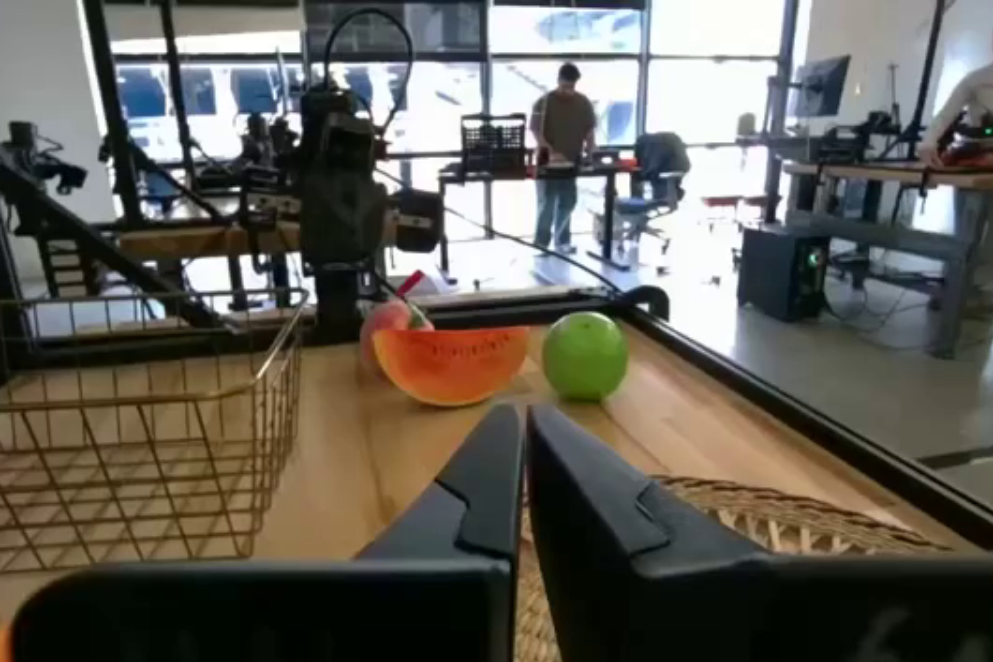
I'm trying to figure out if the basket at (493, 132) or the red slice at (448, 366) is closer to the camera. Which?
red slice

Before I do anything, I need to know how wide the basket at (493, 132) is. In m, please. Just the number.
0.44

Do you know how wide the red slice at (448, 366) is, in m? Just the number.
0.07

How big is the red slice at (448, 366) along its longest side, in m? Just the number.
0.12

